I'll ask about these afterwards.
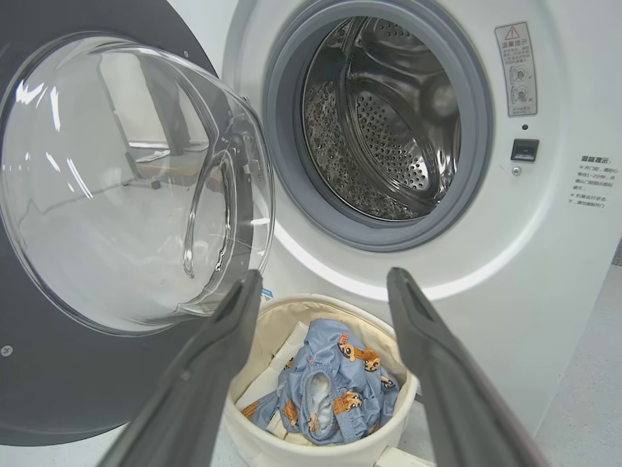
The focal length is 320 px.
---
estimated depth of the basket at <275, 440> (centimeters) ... 36.7
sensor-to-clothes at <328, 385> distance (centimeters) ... 44.0
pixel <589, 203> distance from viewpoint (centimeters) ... 28.6
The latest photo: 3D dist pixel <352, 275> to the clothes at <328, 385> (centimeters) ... 19.1
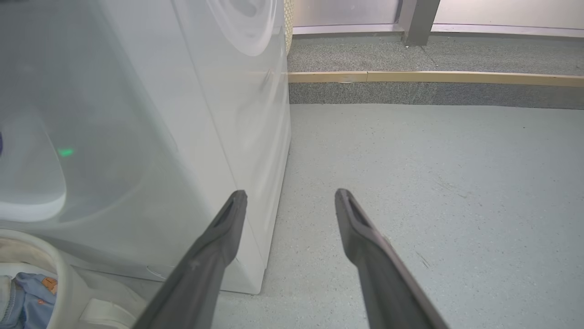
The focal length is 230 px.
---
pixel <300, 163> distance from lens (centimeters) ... 63.6
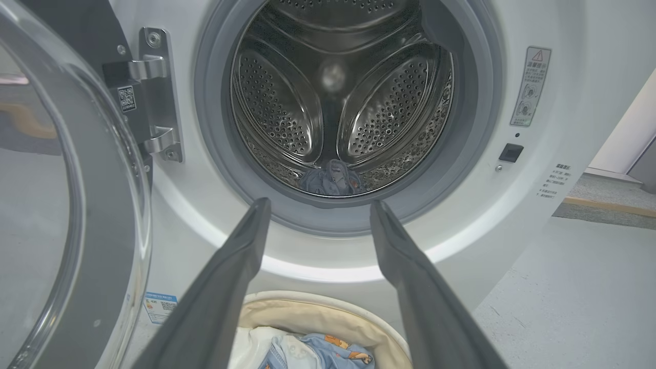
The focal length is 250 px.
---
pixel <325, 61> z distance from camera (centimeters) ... 59.5
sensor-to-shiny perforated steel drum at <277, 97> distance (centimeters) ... 64.6
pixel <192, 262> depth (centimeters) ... 38.1
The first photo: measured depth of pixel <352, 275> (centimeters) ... 56.5
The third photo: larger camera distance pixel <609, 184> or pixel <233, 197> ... pixel <609, 184>
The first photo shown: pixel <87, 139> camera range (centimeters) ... 25.5
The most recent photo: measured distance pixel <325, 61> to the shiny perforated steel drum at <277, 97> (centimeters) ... 15.0
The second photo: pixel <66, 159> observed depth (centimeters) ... 14.8
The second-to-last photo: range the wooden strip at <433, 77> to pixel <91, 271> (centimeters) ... 102.1
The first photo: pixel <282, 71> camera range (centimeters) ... 45.6
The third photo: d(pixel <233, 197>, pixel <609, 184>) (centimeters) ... 180.4
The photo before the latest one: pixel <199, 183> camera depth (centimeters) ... 16.6
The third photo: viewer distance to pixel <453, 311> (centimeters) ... 6.0
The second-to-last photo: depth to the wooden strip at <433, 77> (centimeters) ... 74.0
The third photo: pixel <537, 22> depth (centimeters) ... 23.2
